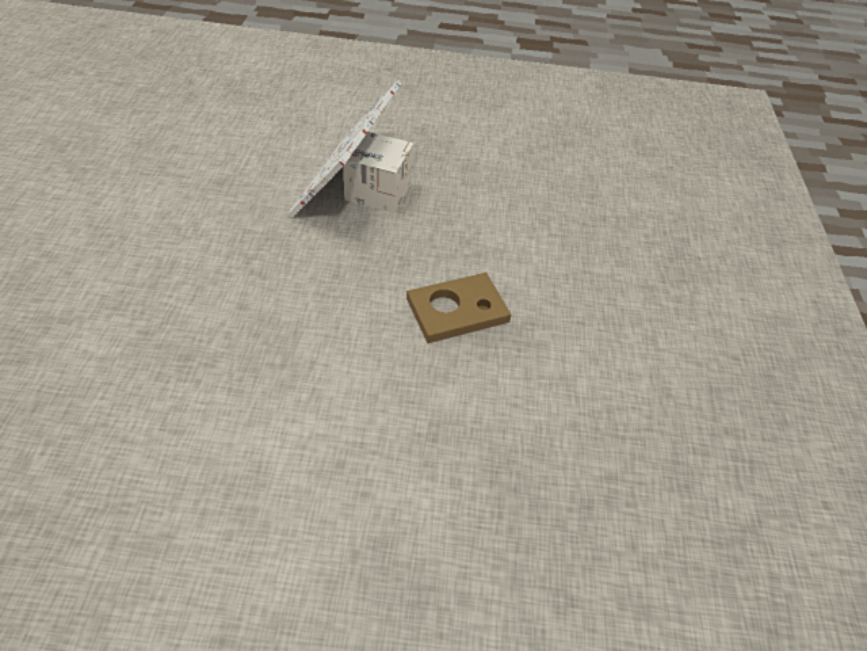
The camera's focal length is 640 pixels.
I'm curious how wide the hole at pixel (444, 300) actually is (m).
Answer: 0.025
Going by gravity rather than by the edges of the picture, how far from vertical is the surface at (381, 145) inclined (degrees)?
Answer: 90
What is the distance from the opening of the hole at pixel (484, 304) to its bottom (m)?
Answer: 0.008
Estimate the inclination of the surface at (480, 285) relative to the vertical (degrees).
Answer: 90
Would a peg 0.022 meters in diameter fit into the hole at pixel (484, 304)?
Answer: no
